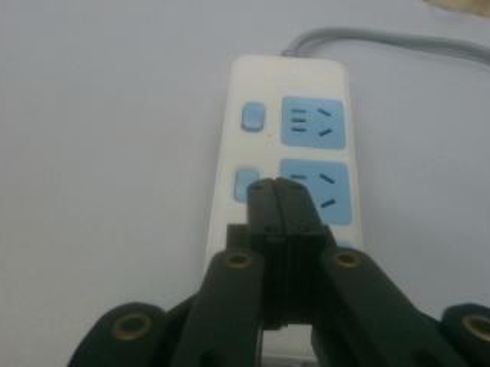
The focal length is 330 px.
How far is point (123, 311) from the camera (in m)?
0.06
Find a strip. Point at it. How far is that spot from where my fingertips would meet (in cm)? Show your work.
Where the fingertips would meet: at (270, 208), depth ≈ 11.2 cm
Strip: at (288, 72), depth ≈ 20.3 cm
Forward = object depth − fingertip depth = 20.3 − 11.2 = 9.1 cm
Right of the fingertips ≈ 1.9 cm
Down from the fingertips ≈ -7.7 cm
Straight-line distance = √(forward² + right² + down²) = √(9.1² + 1.9² + (-7.7)²) = 12.1 cm
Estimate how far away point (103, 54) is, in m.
0.25
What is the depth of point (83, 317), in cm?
16.3
